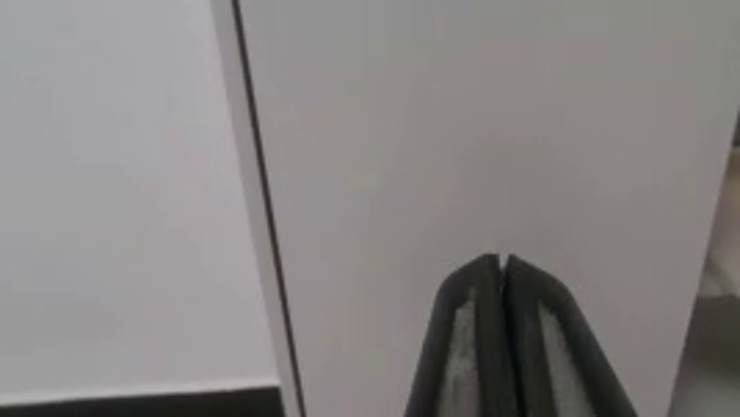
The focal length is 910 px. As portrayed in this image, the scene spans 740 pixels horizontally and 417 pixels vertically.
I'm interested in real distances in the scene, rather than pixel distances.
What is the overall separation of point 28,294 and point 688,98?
673 mm

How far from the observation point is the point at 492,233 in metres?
0.514

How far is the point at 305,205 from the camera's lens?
0.491 meters

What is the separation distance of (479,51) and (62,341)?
64.9 cm

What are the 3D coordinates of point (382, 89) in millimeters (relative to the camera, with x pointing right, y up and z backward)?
(7, 57, -459)

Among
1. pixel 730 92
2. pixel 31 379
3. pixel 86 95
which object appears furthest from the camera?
pixel 31 379

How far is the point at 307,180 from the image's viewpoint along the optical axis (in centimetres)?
48.3

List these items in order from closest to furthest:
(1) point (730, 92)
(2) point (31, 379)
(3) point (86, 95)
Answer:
(1) point (730, 92) < (3) point (86, 95) < (2) point (31, 379)

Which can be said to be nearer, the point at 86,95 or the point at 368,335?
the point at 368,335

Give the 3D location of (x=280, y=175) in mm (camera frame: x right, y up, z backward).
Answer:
(-46, 16, -478)

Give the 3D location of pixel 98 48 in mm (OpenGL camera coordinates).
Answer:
(-217, 126, -763)

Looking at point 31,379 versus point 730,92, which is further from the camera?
point 31,379

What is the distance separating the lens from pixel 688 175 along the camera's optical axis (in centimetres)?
50.5

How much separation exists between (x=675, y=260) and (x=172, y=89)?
0.444 m

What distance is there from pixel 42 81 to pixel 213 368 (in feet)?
1.137

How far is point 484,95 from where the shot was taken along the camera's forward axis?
0.465 m

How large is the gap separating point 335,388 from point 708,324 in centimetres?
50.4

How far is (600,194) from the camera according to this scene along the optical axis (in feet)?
1.665

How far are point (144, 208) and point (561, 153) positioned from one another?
478 mm

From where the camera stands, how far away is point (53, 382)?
0.972 m

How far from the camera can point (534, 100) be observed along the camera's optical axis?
470mm

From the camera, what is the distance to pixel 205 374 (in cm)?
97.2

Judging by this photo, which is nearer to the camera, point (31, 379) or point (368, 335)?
point (368, 335)
